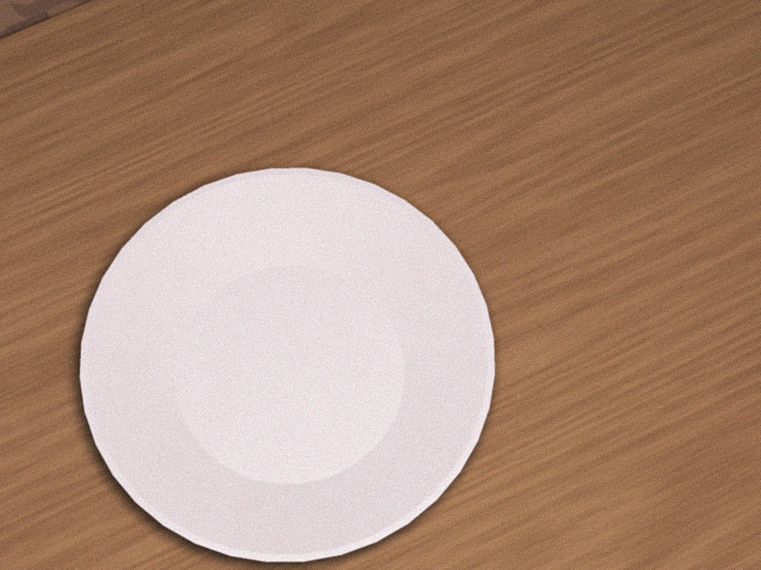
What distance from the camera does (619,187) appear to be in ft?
3.085

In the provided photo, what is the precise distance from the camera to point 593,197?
0.939m

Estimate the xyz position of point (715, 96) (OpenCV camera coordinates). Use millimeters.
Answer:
(153, -87, 956)

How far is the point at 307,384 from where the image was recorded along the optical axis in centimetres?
90.5

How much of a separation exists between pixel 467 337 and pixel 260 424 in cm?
9.7

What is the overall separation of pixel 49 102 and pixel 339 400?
197 mm

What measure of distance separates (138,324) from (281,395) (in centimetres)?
6.9

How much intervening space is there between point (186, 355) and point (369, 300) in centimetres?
8.4

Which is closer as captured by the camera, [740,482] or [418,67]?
[740,482]

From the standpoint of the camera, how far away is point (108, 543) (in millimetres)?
886

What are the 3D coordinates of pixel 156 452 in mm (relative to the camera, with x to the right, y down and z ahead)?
(-95, 71, 886)

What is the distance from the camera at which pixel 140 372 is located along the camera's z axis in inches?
35.45

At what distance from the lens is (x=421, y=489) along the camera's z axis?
2.858 feet

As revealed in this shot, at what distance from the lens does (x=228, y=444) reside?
35.28 inches

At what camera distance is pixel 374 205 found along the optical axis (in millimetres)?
915

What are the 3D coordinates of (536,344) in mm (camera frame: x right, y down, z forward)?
(69, 26, 915)

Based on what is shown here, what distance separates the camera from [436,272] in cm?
90.7

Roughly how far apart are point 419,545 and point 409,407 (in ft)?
0.197

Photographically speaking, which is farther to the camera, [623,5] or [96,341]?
[623,5]

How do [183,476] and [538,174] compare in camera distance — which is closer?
[183,476]

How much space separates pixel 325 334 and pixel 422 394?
51 mm
